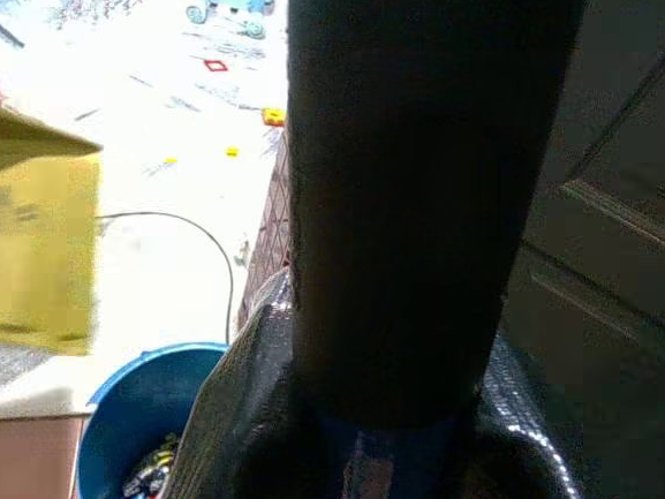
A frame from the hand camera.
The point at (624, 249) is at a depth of 0.471 m.
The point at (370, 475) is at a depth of 0.064 m.
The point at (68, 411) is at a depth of 0.787 m.
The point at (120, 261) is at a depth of 0.996 m.
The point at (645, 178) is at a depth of 0.428 m.
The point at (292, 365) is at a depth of 0.062 m.
